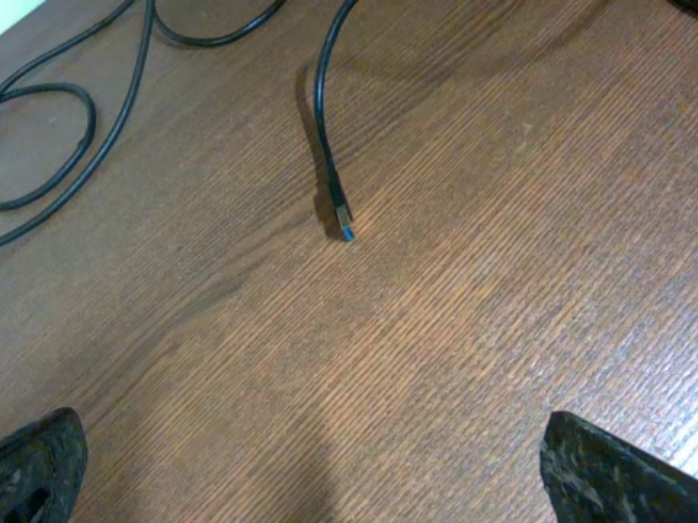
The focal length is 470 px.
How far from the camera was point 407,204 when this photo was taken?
245 millimetres

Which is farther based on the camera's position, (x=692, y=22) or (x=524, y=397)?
(x=692, y=22)

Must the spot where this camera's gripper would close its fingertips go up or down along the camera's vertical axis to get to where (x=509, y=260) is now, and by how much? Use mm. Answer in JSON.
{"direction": "up", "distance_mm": 35}

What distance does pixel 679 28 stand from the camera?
267 mm

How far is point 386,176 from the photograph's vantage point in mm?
257

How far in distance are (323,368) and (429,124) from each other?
14.8cm

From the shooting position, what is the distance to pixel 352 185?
0.258 meters

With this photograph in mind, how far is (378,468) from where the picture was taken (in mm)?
188

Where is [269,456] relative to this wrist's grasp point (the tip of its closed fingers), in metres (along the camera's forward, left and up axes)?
(0.103, 0.026, -0.048)

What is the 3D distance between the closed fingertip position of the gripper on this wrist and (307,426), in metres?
0.112

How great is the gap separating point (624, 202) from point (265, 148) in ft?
0.629

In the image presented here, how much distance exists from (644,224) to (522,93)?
9.7 cm

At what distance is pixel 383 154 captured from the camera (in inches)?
10.42

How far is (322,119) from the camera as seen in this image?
10.55 inches

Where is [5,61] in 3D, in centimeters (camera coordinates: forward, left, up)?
(41.2, 31.9, 18.6)

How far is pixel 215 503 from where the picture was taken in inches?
7.56

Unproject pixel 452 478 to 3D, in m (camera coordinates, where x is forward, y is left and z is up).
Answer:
(0.182, -0.039, -0.082)

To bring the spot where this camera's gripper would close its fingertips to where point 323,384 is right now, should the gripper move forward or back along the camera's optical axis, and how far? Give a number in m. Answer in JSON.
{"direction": "forward", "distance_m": 0.113}

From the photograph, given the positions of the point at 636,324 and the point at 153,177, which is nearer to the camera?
the point at 636,324

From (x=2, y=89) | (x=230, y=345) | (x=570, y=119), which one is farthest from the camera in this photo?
(x=2, y=89)

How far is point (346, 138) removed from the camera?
0.906ft

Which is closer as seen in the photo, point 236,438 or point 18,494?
point 18,494

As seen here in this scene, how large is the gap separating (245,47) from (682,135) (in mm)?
276

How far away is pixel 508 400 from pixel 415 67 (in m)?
0.204

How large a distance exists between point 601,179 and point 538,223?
38 mm

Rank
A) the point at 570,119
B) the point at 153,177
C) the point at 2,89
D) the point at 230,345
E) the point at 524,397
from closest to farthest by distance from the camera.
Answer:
the point at 524,397, the point at 230,345, the point at 570,119, the point at 153,177, the point at 2,89

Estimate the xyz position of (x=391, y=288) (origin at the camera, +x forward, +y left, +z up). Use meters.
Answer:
(0.224, -0.020, -0.013)
